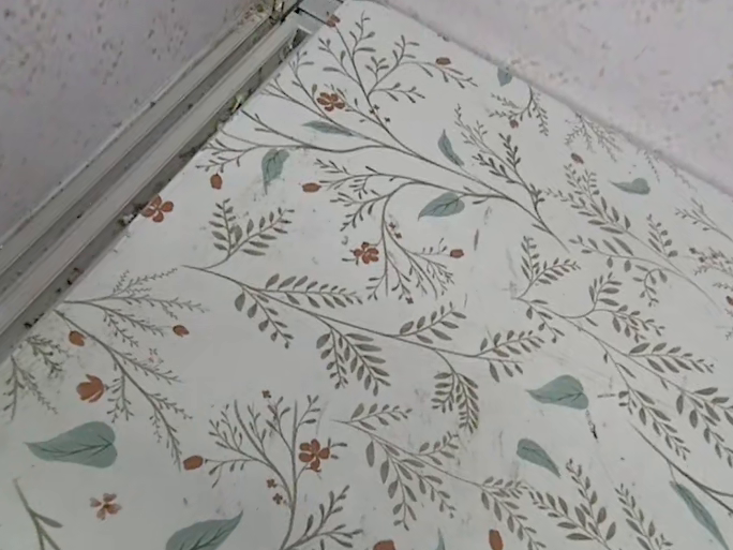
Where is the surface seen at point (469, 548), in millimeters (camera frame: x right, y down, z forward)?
(42, 109, 292)

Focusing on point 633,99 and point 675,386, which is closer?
point 675,386

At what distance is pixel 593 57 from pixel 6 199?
37.7 cm

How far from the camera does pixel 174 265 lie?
0.340 metres

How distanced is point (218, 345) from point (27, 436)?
0.087 meters

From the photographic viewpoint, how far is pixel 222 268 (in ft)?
1.136

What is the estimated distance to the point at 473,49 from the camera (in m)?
0.548

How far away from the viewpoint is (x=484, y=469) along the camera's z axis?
31.8 centimetres

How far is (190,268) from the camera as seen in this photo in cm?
34.1

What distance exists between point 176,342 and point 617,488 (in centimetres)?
21.2

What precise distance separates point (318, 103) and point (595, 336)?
0.199m

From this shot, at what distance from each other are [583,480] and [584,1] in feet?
1.001

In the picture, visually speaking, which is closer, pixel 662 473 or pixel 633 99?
pixel 662 473

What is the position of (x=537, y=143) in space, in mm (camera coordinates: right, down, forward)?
(103, -71, 471)

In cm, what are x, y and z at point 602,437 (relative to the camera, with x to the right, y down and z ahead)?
(11.2, 7.6, 34.6)

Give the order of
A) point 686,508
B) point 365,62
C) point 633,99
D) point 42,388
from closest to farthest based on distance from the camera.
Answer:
point 42,388 → point 686,508 → point 365,62 → point 633,99

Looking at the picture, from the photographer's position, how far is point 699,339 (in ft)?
1.327

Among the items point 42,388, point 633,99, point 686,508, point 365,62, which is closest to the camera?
point 42,388

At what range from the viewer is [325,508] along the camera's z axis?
28.5cm

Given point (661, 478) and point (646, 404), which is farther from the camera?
point (646, 404)

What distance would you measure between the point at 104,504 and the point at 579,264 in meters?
0.280

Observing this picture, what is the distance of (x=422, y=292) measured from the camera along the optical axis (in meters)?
0.371

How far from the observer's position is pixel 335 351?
335 millimetres
